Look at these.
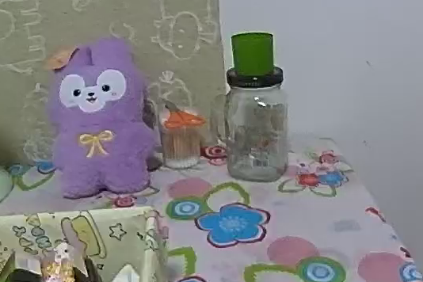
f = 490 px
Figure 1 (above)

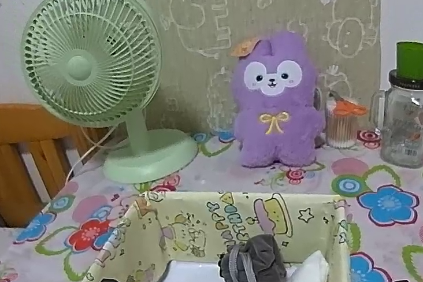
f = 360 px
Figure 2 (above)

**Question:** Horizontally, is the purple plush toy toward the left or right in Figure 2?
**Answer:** Right

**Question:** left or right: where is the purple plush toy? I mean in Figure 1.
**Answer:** Left

